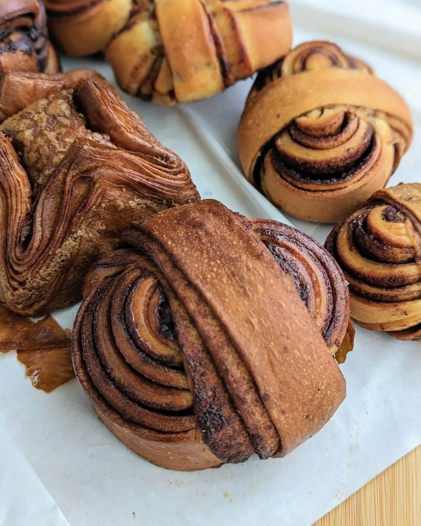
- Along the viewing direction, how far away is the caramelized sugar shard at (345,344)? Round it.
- 0.34 metres
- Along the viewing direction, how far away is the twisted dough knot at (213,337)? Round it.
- 0.27 metres
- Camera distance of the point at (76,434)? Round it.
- 0.31 metres
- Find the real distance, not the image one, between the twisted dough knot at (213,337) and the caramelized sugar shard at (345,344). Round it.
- 0.09 metres
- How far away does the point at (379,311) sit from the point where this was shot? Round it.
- 0.33 metres
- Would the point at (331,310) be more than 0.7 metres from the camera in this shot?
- No
